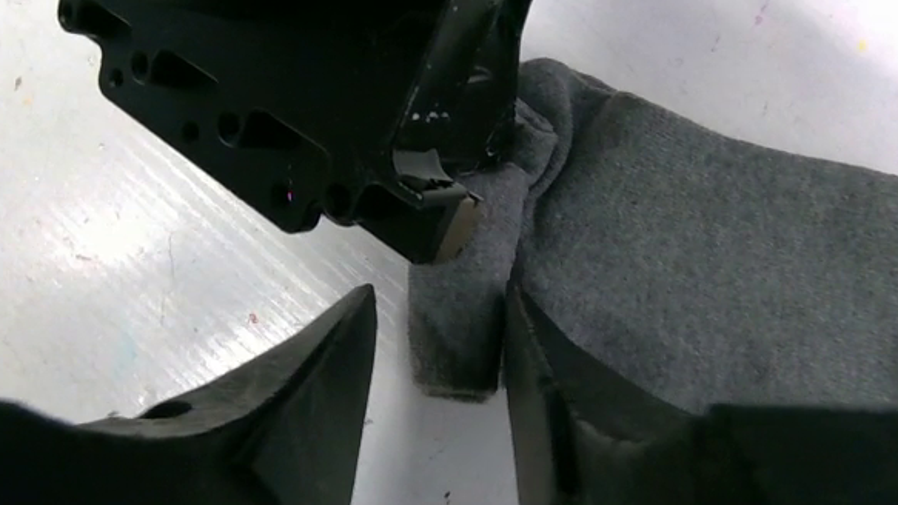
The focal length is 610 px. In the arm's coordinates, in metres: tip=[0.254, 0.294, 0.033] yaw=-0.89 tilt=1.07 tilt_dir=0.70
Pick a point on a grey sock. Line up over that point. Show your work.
Grey sock: pixel (729, 270)
Going straight down, the gripper lands at: (444, 308)
Gap right in the image ≈ 0.080 m
Gap up in the image ≈ 0.010 m
Image right, in the arm's axes = (cos(yaw), sin(yaw)) = (cos(-0.89), sin(-0.89)) = (0.629, -0.777)
Image up, in the arm's axes = (-sin(yaw), cos(yaw)) = (0.777, 0.629)
Move = gap right × image right + gap up × image up = 0.080 × (0.629, -0.777) + 0.010 × (0.777, 0.629) = (0.058, -0.056) m
Target = tip + move = (0.254, 0.294) + (0.058, -0.056) = (0.312, 0.238) m
Length of the move = √(0.058² + (-0.056)²) = 0.081 m
Lined up before moving (within 0.02 m)? 0.081 ≥ 0.02, so no
